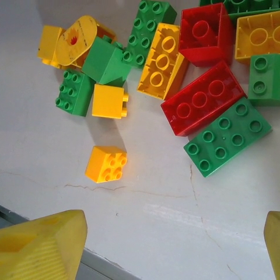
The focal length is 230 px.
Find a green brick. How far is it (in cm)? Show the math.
Position in the image: (228, 138)
Opposite edges: (195, 163), (258, 112)
Size in the image = sqrt((258 - 195)^2 + (163 - 112)^2) = 81 px
True size: about 6.2 cm
Depth = focal length * true size / size in the image = 230 * 6.2 / 81 = 17.6 cm
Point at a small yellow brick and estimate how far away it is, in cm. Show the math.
Position in the image: (106, 163)
Opposite edges: (89, 159), (123, 170)
Size in the image = sqrt((123 - 89)^2 + (170 - 159)^2) = 36 px
True size: about 3.7 cm
Depth = focal length * true size / size in the image = 230 * 3.7 / 36 = 23.6 cm
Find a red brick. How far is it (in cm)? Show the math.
Position in the image: (203, 98)
Opposite edges: (170, 124), (235, 77)
Size in the image = sqrt((235 - 170)^2 + (124 - 77)^2) = 80 px
True size: about 6.3 cm
Depth = focal length * true size / size in the image = 230 * 6.3 / 80 = 18.1 cm
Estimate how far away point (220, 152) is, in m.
0.18
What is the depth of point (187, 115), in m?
0.19
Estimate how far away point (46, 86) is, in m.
0.31
